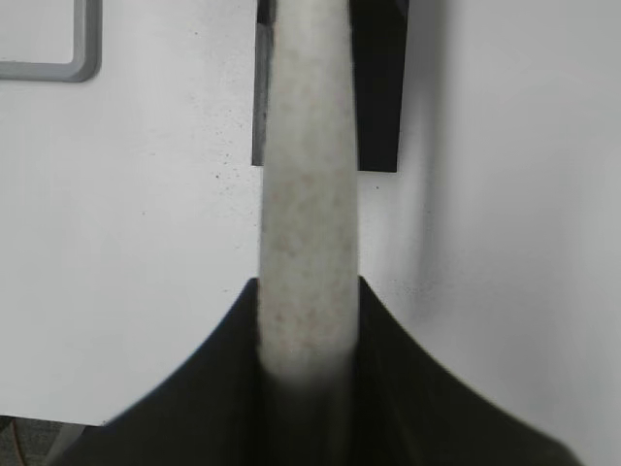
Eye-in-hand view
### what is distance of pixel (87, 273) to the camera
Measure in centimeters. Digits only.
27.8

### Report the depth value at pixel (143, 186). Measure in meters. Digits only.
0.270

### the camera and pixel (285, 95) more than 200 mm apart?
No.

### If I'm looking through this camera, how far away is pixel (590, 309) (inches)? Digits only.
10.0

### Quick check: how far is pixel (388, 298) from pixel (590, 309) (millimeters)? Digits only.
105

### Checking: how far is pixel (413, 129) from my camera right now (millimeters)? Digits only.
253

